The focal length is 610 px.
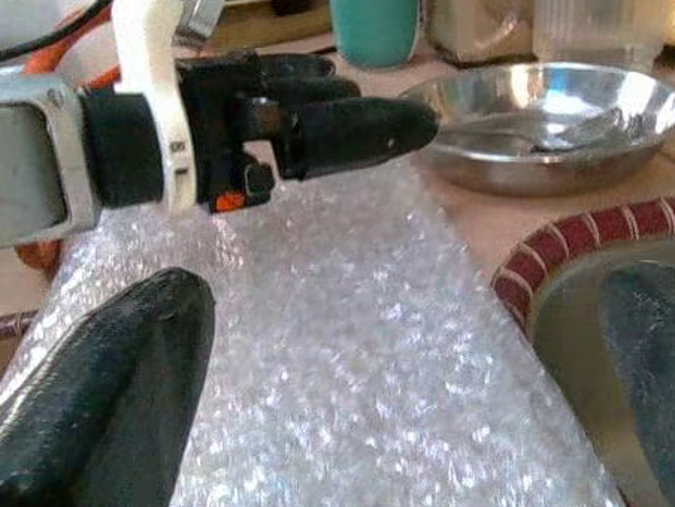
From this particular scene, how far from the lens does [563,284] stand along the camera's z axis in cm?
26.2

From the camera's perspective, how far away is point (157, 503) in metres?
0.076

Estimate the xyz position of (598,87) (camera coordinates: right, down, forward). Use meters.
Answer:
(0.159, -0.101, 0.358)

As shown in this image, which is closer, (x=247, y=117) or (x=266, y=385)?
(x=266, y=385)

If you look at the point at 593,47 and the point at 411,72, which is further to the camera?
the point at 411,72

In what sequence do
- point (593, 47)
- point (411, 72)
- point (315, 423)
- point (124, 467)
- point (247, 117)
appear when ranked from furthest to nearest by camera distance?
point (411, 72), point (593, 47), point (247, 117), point (315, 423), point (124, 467)

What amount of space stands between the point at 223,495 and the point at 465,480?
0.058 m

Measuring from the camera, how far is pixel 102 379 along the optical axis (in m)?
0.066

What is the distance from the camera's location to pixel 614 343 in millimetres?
92

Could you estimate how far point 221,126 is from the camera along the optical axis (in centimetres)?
23.0

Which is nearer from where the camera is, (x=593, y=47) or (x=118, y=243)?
(x=118, y=243)

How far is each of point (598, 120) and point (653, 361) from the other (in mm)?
305

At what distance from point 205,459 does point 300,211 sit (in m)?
0.145

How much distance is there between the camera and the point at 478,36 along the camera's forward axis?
1.525 feet

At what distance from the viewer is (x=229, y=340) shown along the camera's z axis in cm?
20.3

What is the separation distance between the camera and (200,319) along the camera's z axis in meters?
0.094

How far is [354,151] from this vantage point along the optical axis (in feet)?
0.822

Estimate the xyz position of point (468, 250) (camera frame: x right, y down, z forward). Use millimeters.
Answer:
(54, -1, 248)

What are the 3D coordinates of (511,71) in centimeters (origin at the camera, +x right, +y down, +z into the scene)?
(11.3, -11.8, 38.4)

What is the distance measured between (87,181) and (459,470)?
6.22 inches

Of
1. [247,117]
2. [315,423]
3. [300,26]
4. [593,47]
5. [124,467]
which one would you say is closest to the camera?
[124,467]

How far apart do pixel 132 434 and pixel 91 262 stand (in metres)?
0.225

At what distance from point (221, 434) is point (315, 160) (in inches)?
4.69
